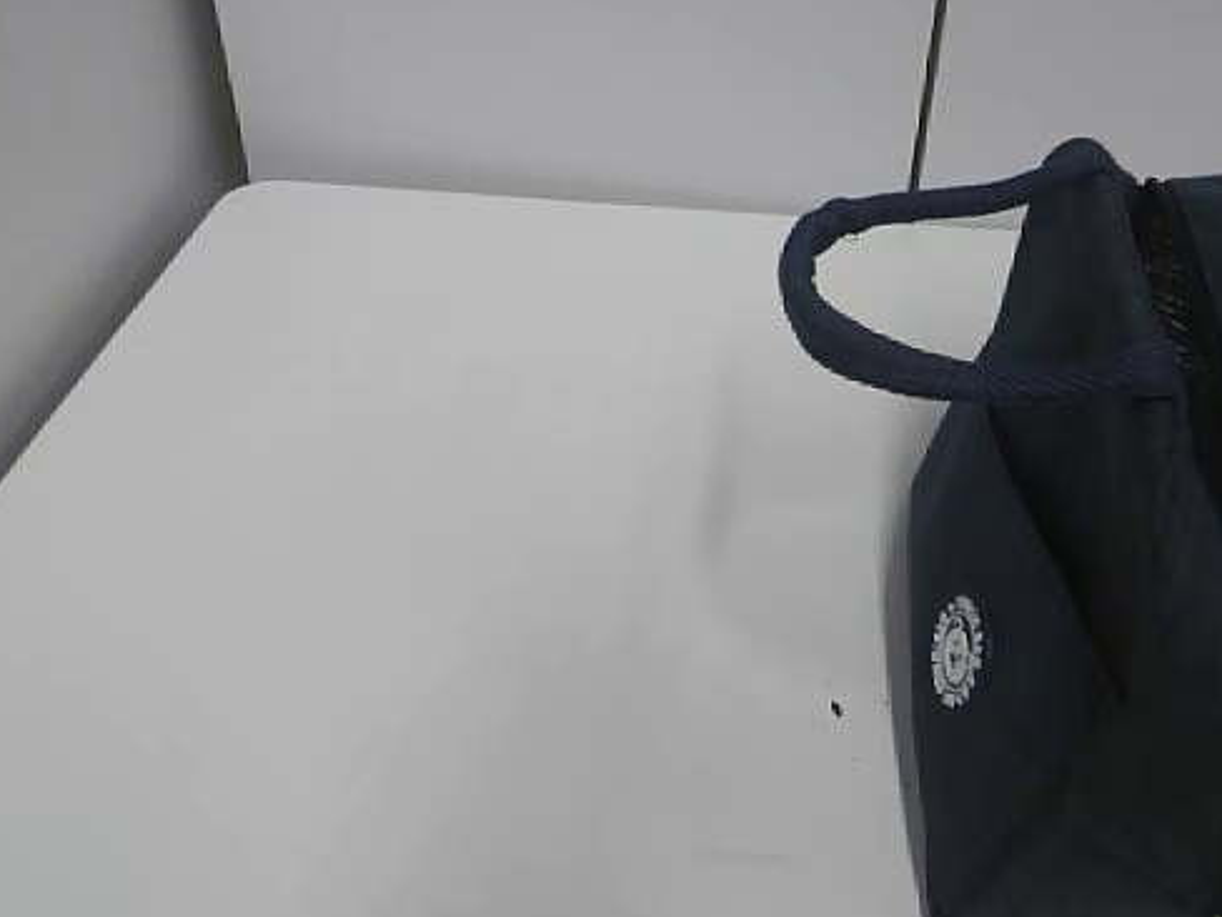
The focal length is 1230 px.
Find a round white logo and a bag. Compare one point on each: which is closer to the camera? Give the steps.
Round white logo: pixel (957, 635), depth ~ 43.7 cm
Bag: pixel (1203, 539), depth ~ 32.6 cm
Comparison: 32.6 < 43.7
Closer: bag
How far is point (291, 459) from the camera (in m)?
0.57
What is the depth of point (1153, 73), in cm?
71.6
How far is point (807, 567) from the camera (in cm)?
53.1
